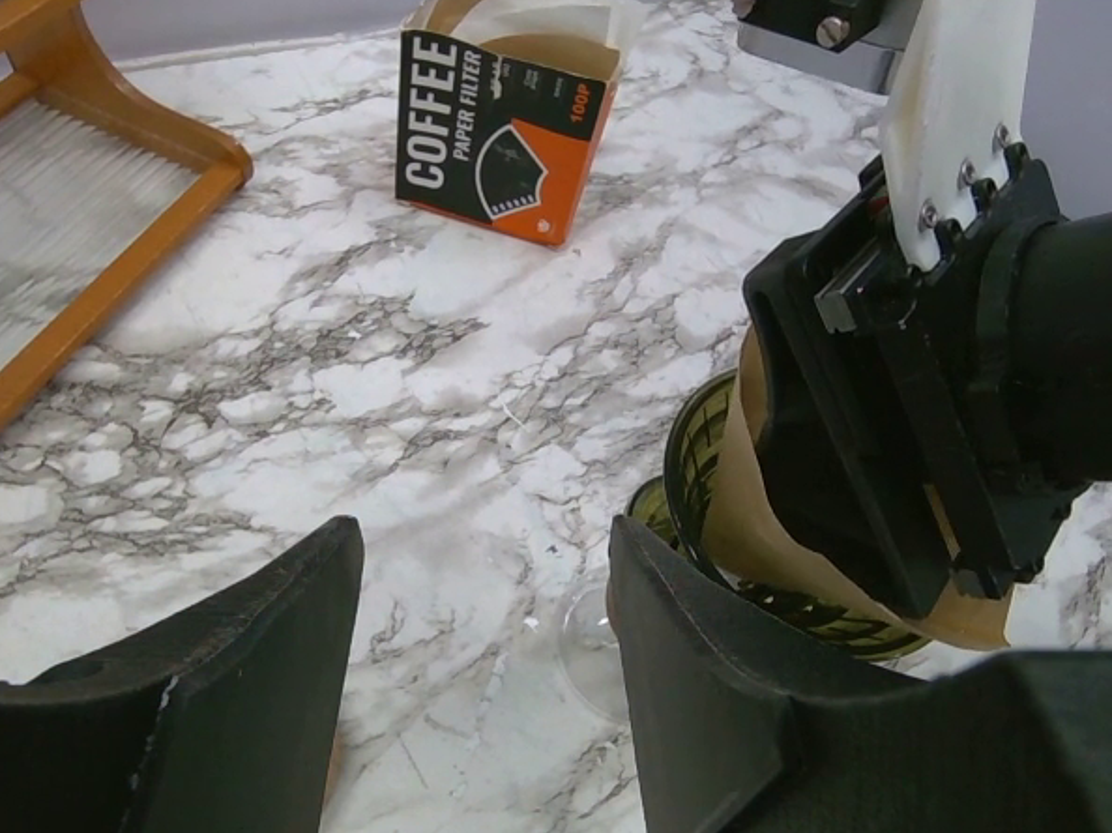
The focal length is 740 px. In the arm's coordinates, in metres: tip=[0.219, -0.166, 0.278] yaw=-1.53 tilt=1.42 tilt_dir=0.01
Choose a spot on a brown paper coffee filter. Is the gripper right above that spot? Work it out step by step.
Brown paper coffee filter: pixel (747, 540)
Spot straight below the gripper: (418, 746)
Error right in the picture ≈ 0.081 m
Error up in the picture ≈ 0.024 m
Picture right, in the arm's axes = (cos(yaw), sin(yaw)) = (cos(-1.53), sin(-1.53)) = (0.041, -0.999)
Picture up, in the arm's axes = (-sin(yaw), cos(yaw)) = (0.999, 0.041)
Move = error right · picture right + error up · picture up = 0.081 · (0.041, -0.999) + 0.024 · (0.999, 0.041) = (0.027, -0.080) m
Goal = tip + move = (0.219, -0.166) + (0.027, -0.080) = (0.246, -0.246) m
Distance to move = √(0.027² + (-0.080)²) = 0.084 m
Lined up (within 0.02 m)? 0.084 ≥ 0.02, so no
